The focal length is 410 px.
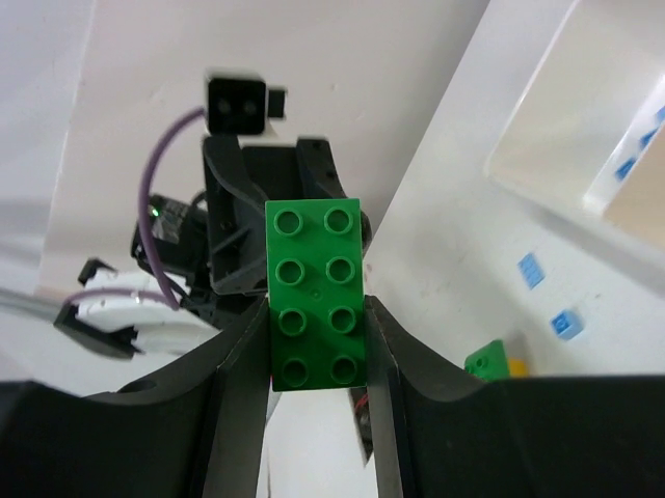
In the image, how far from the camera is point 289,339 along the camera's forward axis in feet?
0.435

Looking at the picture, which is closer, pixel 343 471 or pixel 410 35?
pixel 343 471

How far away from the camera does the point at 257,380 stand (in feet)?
0.356

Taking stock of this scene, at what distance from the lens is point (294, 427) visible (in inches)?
32.26

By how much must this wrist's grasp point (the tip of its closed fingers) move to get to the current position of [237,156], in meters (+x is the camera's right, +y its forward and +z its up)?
(-0.054, 0.100, 0.077)

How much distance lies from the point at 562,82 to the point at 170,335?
0.488 metres

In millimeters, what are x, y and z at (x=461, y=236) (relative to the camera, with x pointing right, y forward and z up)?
(152, 489, 19)

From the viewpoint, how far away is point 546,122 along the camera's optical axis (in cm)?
30.8

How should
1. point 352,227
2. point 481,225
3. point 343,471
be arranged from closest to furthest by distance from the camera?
point 352,227, point 481,225, point 343,471

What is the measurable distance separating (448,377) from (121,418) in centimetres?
5.5

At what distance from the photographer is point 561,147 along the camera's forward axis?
31.5 centimetres

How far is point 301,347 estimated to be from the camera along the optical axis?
0.133 m

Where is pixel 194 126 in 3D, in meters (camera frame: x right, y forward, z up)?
(-0.238, 0.696, 0.215)

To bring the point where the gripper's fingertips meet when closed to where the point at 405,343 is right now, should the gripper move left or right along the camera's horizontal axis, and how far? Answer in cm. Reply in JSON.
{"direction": "right", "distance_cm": 2.2}

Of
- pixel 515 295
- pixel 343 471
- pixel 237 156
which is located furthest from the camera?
pixel 343 471

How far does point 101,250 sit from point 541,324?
75.1cm

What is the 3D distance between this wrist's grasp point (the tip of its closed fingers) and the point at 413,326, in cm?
39.8

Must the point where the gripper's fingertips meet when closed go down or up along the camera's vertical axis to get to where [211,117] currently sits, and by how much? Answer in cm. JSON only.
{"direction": "up", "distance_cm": 11.2}

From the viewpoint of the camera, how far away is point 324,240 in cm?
13.4

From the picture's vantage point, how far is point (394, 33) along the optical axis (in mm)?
689

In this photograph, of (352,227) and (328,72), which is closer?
(352,227)

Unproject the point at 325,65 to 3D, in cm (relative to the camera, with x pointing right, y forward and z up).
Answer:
(-1.5, 69.4, 31.7)

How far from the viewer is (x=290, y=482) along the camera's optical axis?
29.03 inches

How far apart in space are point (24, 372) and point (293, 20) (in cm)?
92.3

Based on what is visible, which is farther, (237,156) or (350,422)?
(350,422)

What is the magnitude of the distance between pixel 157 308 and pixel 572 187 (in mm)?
412

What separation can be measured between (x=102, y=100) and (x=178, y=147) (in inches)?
5.30
